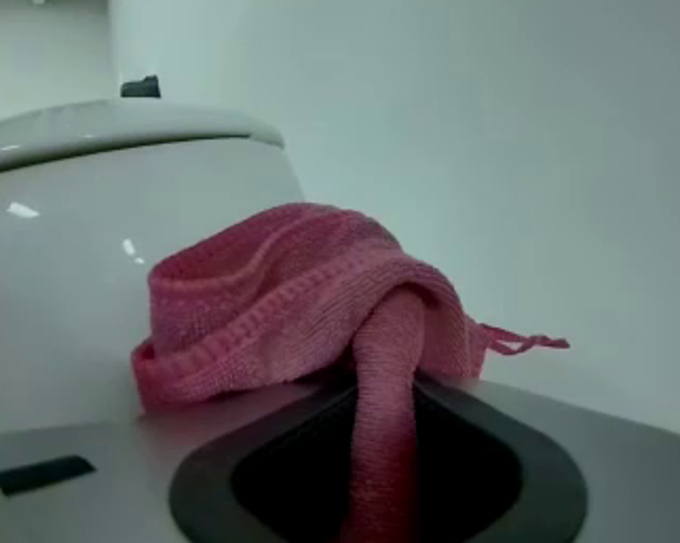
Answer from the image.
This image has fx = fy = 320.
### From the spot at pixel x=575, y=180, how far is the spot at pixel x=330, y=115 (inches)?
9.3

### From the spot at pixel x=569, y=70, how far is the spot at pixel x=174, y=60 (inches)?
32.3

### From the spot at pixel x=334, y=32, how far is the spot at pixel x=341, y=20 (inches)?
0.6

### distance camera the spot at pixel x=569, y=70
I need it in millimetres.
130

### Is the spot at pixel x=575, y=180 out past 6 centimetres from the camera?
yes

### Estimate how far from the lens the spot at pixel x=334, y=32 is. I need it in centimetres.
25.2

